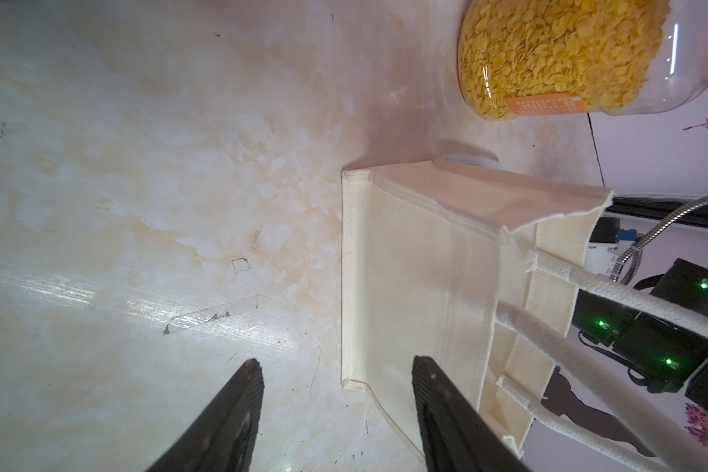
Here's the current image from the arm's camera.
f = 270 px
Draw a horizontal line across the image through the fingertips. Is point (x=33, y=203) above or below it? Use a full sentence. In the image, point (x=33, y=203) is above the fingertips.
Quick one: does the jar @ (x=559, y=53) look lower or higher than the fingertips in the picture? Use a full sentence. In the picture, the jar @ (x=559, y=53) appears higher than the fingertips.
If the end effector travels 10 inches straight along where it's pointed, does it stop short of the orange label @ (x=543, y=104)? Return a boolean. False
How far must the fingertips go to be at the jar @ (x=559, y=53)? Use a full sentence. The separation between the fingertips and the jar @ (x=559, y=53) measures 28.6 centimetres.
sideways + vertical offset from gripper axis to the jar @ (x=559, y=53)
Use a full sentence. The in-plane displacement from the gripper axis to the jar @ (x=559, y=53) amounts to 18.4 centimetres right and 11.0 centimetres up.
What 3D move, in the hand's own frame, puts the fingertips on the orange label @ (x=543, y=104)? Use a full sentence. The fingertips will meet the orange label @ (x=543, y=104) after a gripper-frame move of 20.1 centimetres right, 7.2 centimetres up and 21.3 centimetres forward.
